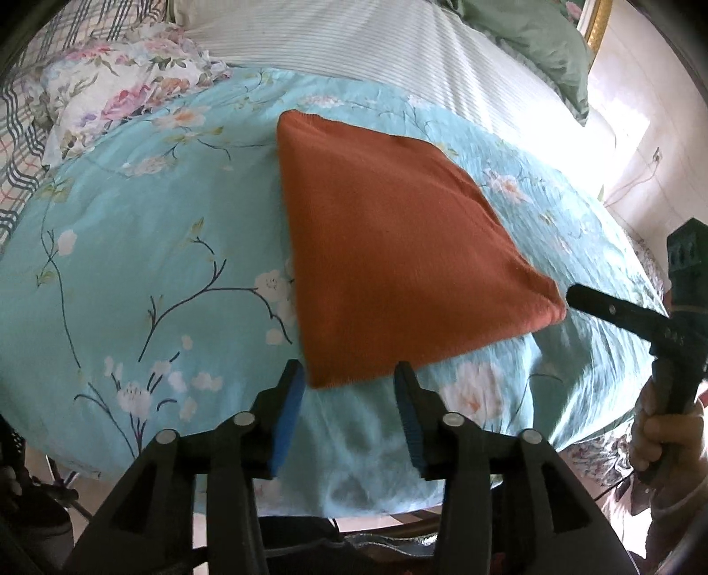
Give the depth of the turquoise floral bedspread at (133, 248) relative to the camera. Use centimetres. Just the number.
16.4

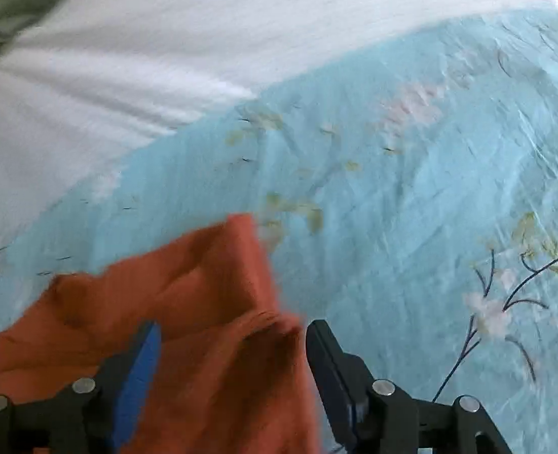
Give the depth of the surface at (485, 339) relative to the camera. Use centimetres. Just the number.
11.9

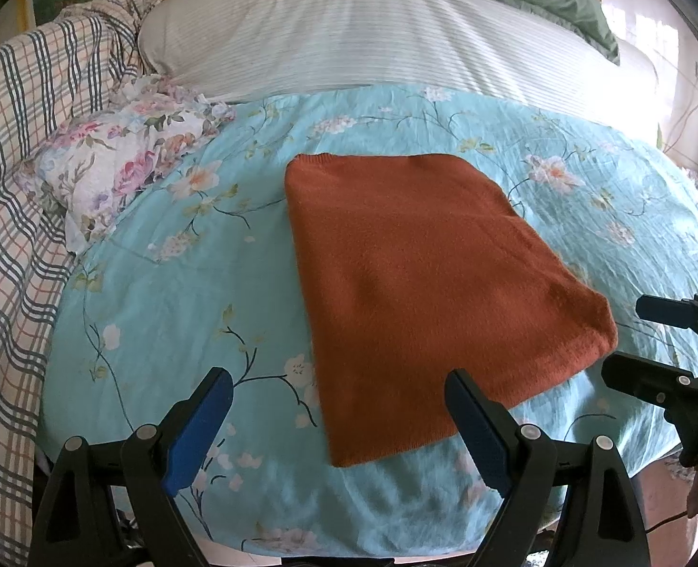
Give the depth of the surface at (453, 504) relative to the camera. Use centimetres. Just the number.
14.5

